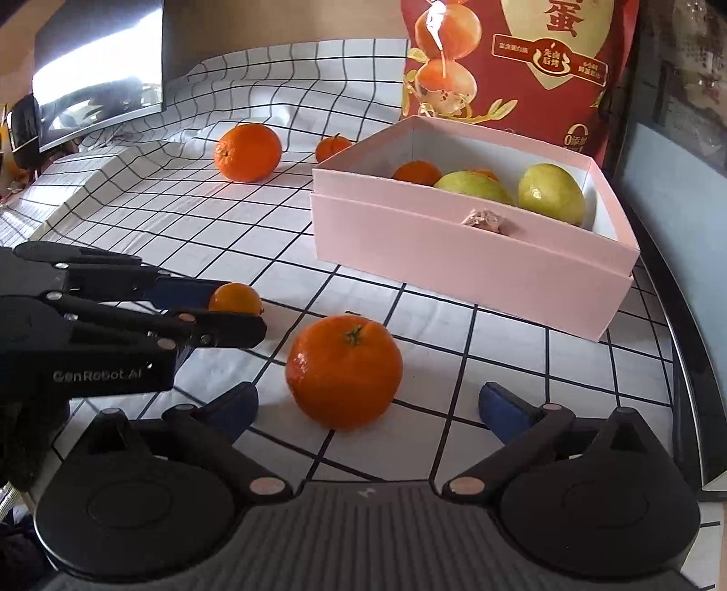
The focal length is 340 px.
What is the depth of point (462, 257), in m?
0.189
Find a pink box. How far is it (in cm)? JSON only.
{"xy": [554, 273], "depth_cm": 16.7}
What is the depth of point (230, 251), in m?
0.253
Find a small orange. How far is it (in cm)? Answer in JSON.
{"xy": [248, 152], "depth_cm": 31.6}
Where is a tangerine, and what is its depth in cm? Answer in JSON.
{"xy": [344, 368], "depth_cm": 12.7}
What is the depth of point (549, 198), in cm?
23.4
